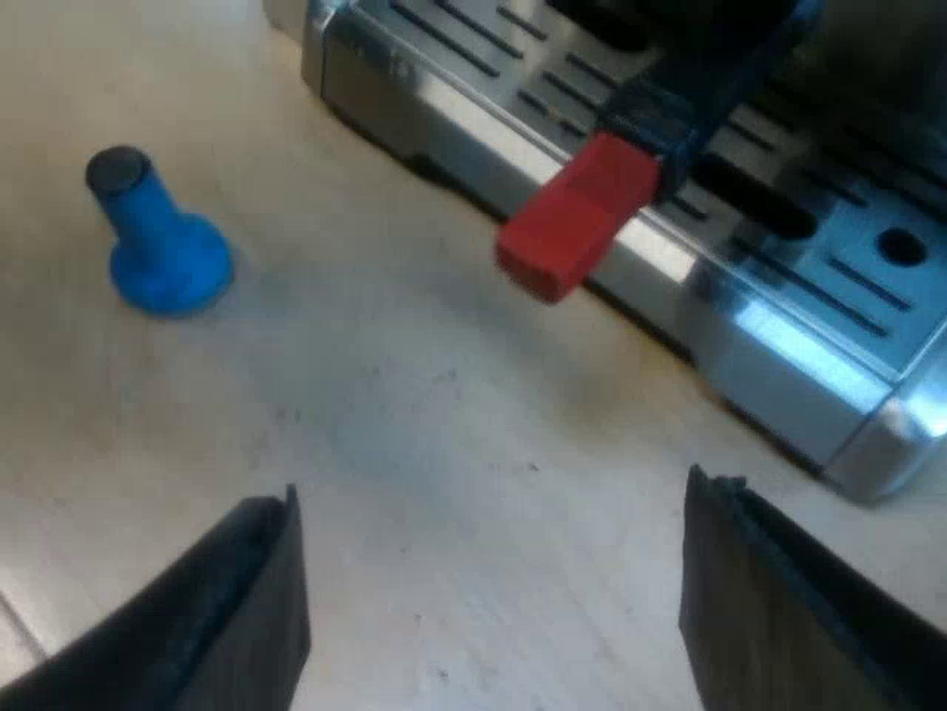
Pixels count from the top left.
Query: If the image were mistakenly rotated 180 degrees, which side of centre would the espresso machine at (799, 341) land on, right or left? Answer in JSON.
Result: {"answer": "left"}
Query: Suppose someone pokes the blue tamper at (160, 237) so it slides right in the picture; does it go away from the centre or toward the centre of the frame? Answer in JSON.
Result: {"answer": "toward the centre"}
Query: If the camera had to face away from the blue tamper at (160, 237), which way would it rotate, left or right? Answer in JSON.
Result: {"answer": "right"}
